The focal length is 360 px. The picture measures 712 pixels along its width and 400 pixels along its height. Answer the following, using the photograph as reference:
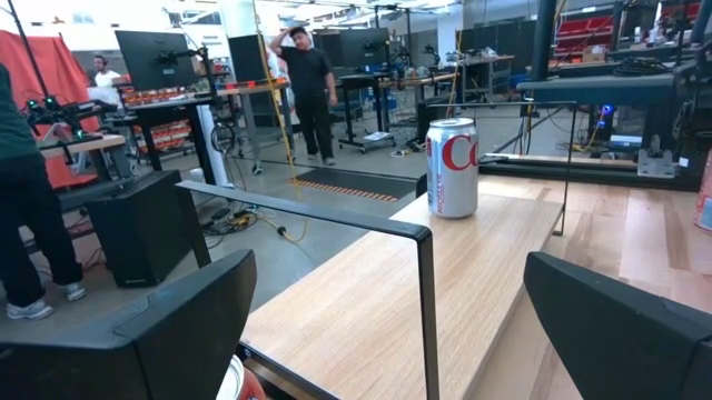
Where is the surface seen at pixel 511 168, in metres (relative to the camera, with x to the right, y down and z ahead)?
(0.306, -0.071, 0.724)

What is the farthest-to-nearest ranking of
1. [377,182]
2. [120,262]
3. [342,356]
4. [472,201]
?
[377,182] > [120,262] > [472,201] > [342,356]

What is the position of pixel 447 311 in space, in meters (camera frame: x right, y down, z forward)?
(0.076, 0.093, 0.308)

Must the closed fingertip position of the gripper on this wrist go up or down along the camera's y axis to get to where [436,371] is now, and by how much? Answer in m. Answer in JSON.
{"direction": "down", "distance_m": 0.076}

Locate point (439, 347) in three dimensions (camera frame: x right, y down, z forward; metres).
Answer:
(0.061, 0.108, 0.270)

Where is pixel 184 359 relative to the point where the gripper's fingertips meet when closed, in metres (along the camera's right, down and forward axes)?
(-0.044, 0.012, -0.039)

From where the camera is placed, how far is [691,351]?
0.06m

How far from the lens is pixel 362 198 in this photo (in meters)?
2.78

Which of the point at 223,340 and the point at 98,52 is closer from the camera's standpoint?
the point at 223,340

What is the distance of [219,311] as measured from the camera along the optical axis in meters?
0.08

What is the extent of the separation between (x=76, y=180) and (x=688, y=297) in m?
3.25

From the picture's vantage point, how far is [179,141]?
3.66m

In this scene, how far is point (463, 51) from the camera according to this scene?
13.405 ft

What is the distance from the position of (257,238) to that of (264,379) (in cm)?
209.5

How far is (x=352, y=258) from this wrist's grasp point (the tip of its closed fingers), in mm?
293

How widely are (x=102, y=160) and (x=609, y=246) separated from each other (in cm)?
307.7

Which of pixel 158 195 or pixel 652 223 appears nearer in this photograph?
pixel 652 223

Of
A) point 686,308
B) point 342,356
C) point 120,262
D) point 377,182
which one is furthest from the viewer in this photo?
point 377,182

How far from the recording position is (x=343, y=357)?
26.4cm

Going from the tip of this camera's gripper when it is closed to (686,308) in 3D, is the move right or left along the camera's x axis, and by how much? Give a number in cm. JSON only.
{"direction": "right", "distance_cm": 5.5}

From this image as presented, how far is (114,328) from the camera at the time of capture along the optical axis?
6.0cm

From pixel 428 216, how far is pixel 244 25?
4.35 meters

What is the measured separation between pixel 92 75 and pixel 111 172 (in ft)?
6.09

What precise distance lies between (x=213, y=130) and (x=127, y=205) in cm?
164.9

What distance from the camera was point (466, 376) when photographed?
0.795 feet

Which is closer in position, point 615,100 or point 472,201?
point 472,201

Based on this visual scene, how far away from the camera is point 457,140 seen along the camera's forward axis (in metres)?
0.44
